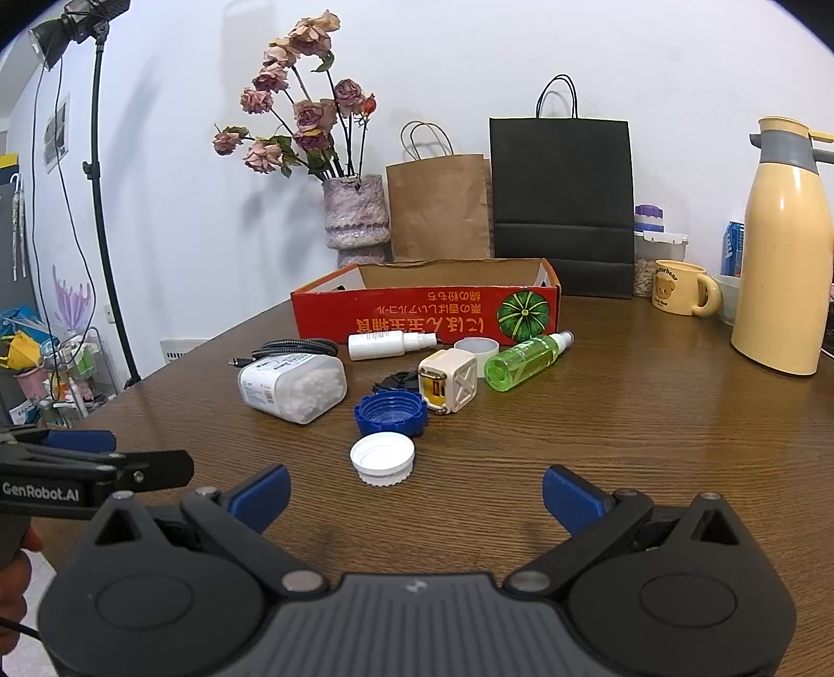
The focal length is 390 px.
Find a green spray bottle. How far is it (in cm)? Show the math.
Location: (526, 359)
Endpoints: (520, 342), (538, 373)
Size in pixels = sqrt((538 - 520)**2 + (373 - 342)**2) = 36 px
Actual size ~ 3.4 cm
Depth = focal length * actual size / size in pixels = 390 * 3.4 / 36 = 36.8 cm
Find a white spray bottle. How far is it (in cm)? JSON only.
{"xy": [388, 343], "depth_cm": 41.8}
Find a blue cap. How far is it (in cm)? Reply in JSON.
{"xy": [390, 413], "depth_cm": 29.0}
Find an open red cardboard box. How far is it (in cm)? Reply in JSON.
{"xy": [422, 313], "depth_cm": 44.1}
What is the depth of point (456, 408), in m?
0.310
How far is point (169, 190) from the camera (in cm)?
93.0
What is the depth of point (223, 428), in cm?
31.5
